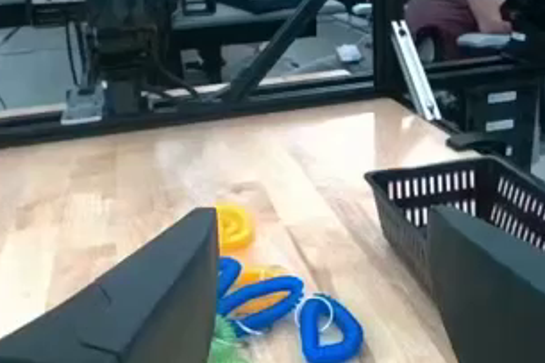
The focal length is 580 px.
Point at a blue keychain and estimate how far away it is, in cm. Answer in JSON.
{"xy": [336, 353], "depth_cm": 33.1}
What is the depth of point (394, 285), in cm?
39.9
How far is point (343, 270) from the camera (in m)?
0.420
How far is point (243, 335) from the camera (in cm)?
36.0
